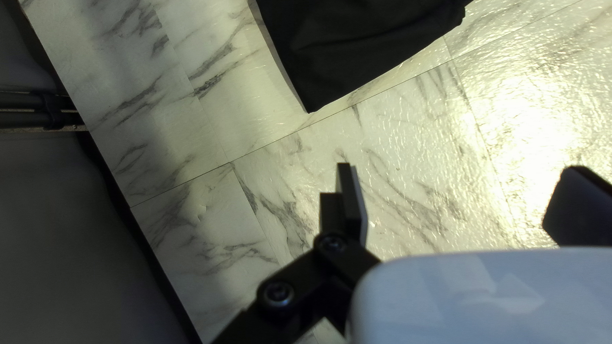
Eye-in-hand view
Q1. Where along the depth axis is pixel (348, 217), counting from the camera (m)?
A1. about 0.113 m

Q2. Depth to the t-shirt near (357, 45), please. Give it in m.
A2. about 0.398 m

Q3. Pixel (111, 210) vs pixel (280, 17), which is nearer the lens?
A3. pixel (280, 17)

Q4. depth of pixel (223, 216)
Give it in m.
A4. about 0.471 m

